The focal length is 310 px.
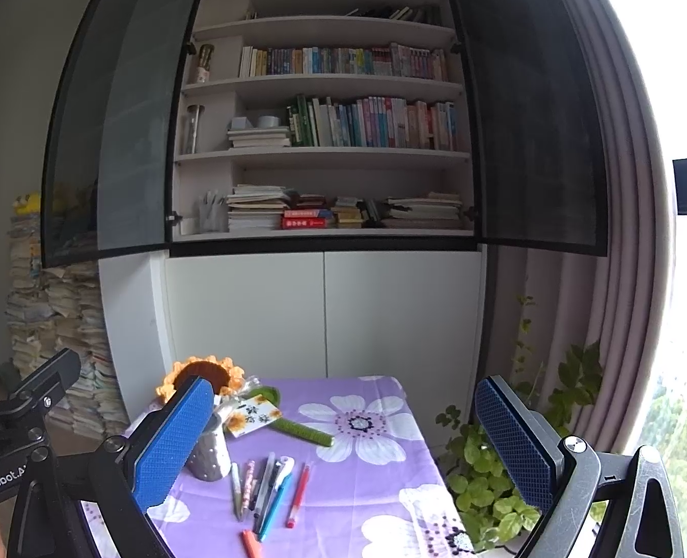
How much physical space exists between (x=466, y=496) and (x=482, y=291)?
25.60 inches

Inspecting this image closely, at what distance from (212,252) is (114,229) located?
0.335 metres

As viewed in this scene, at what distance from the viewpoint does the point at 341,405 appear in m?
0.637

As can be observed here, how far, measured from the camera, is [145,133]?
722 millimetres

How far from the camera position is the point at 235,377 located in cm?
65.3

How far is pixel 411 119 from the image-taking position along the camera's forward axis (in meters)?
1.031

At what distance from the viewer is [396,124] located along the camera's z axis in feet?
3.370

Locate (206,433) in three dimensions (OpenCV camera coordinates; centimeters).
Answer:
(-19.5, 21.8, 37.8)

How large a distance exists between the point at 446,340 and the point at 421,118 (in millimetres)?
804

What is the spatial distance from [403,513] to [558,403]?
488mm

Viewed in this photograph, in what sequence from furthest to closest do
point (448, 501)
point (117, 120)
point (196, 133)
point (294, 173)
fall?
1. point (294, 173)
2. point (196, 133)
3. point (117, 120)
4. point (448, 501)

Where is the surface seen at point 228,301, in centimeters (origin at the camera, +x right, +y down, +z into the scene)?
(-35.5, 6.9, 92.4)

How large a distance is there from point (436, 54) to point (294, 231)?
92.4 cm

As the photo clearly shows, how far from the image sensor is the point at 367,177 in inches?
47.51

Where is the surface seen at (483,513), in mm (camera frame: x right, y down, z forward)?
(349, 583, 561)

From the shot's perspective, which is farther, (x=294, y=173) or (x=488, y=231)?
(x=294, y=173)

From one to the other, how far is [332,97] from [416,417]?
1210mm

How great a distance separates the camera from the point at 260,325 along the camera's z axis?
0.943 meters

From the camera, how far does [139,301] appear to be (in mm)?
839

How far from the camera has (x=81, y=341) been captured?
924 mm

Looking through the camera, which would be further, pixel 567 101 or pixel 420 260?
pixel 420 260

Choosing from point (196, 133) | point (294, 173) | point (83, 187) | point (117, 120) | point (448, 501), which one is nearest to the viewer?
point (448, 501)

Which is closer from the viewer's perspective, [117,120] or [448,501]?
[448,501]
